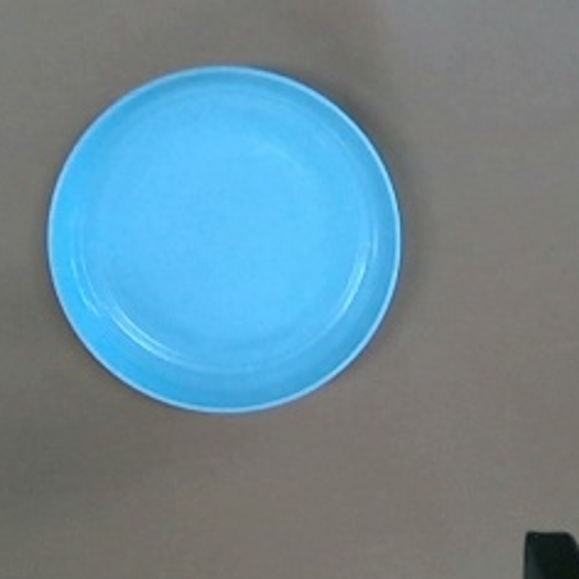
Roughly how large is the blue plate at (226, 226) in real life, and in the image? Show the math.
Actual size ≈ 19.7 cm
Opposite edges: (50, 239), (398, 239)
Size in pixels = 398 − 50 = 348 px
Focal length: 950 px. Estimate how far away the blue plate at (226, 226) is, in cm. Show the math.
Distance from the camera = focal length × actual size / size in pixels = 950 × 19.7 / 348 = 53.8 cm
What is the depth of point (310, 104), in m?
0.534
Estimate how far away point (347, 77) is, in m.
0.548
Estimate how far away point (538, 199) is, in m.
0.562
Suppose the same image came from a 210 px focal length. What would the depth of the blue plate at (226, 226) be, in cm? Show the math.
Distance from the camera = focal length × actual size / size in pixels = 210 × 19.7 / 348 = 11.9 cm
